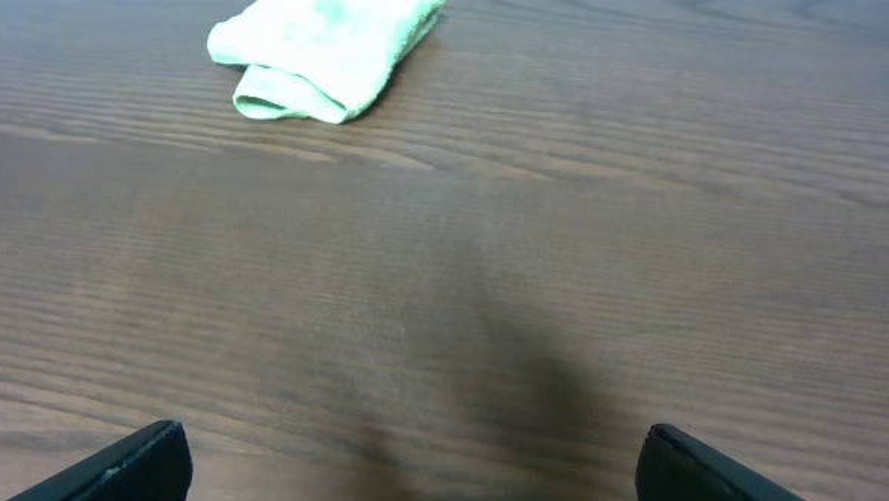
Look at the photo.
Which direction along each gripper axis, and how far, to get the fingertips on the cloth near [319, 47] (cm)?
6.0 left, 6.4 up and 29.4 forward

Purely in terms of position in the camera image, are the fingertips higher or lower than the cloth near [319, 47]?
lower

